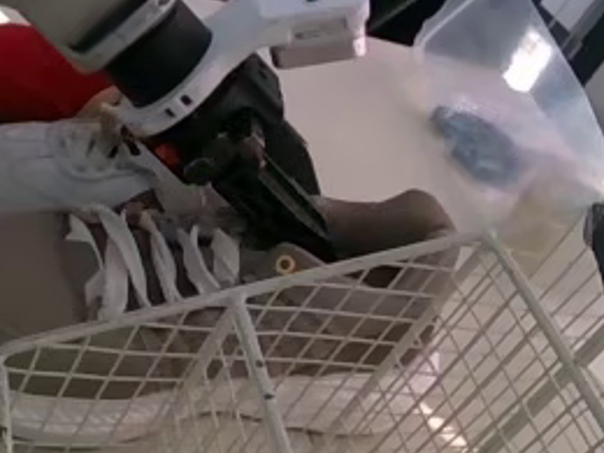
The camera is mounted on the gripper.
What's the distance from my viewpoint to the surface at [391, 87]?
748mm
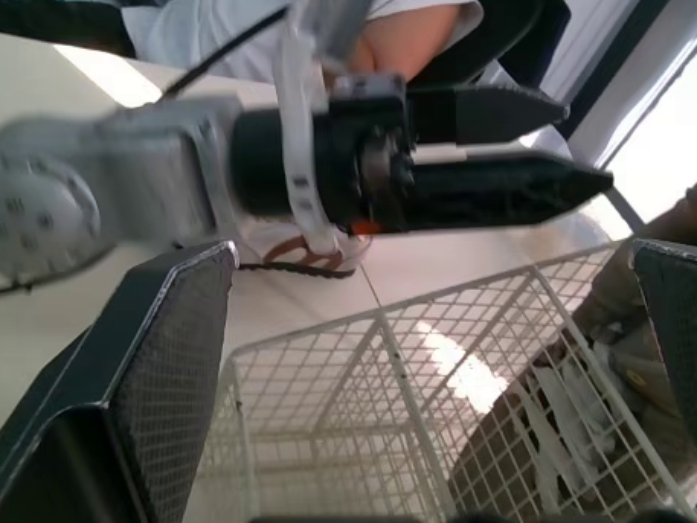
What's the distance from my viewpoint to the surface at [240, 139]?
223mm
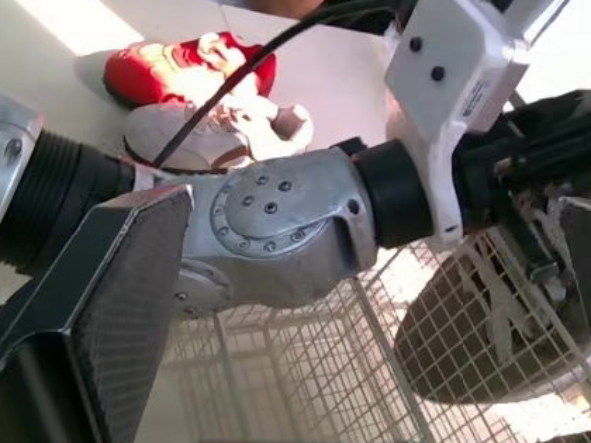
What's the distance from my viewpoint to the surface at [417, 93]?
201mm
